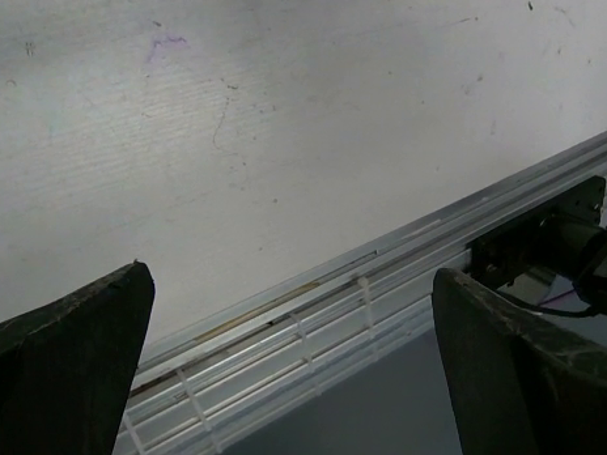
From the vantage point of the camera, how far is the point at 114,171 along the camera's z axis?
0.988 feet

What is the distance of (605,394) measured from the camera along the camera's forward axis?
6.2 cm

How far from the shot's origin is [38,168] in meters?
0.279

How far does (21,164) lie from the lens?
0.274 meters

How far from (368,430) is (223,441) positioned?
0.569ft

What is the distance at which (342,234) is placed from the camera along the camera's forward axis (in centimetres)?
41.0

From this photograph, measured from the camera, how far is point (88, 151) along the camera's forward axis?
289 mm

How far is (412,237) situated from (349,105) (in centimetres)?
14.8

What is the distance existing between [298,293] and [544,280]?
1.072 feet

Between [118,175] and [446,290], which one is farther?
[118,175]

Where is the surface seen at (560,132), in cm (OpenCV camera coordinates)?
(25.7, -9.5, 50.6)

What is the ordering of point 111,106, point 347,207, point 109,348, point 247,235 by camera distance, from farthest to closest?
point 347,207 > point 247,235 > point 111,106 > point 109,348

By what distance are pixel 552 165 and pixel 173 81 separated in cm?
40.7

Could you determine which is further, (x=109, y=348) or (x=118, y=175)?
(x=118, y=175)

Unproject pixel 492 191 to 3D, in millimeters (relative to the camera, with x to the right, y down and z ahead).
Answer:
(181, -34, 488)

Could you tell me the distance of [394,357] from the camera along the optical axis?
51.0 cm

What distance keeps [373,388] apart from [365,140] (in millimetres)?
261

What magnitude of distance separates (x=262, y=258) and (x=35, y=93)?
0.600ft

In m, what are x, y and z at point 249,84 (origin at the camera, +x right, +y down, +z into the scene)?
(-0.034, -0.090, 0.322)

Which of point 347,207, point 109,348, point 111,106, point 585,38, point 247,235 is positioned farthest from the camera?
point 585,38

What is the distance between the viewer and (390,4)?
0.351 meters

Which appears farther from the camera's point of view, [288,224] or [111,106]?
[288,224]

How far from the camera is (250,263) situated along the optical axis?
0.376 metres
